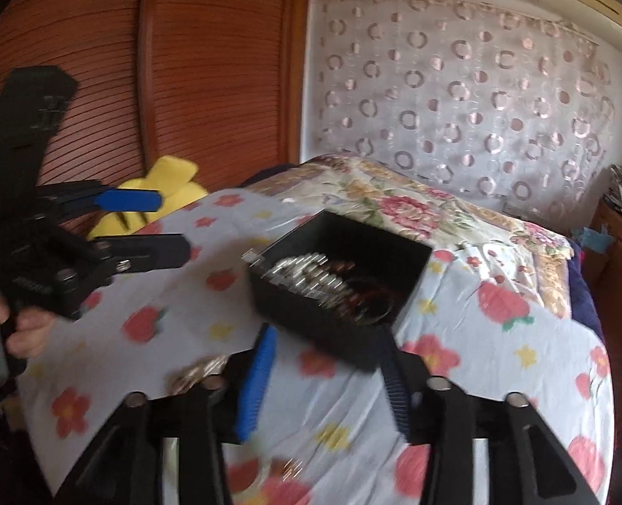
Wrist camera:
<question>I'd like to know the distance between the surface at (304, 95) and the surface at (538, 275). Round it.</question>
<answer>About 84 inches.</answer>
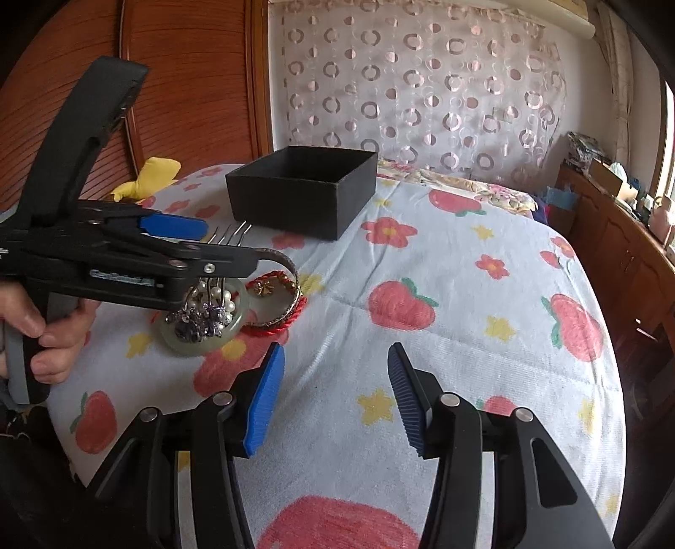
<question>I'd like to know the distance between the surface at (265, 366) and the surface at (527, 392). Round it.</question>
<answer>About 6 inches.</answer>
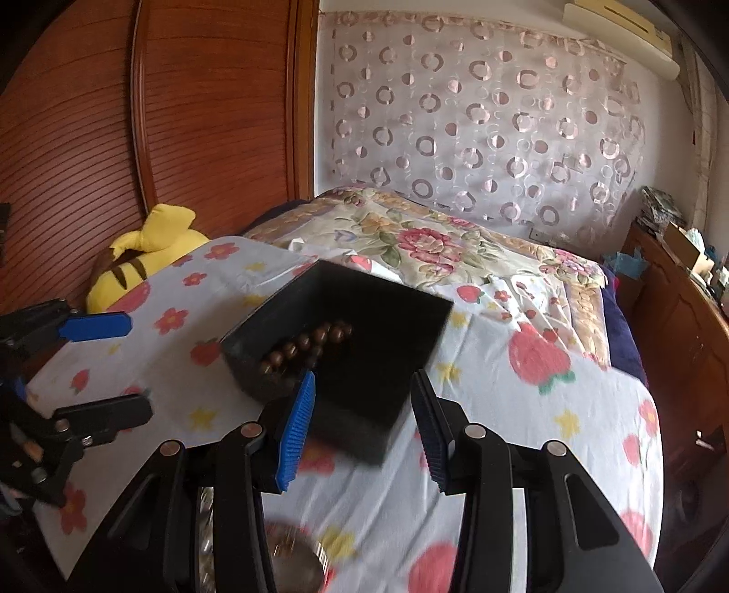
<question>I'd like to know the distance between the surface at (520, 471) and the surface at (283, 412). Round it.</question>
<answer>About 3 inches.</answer>
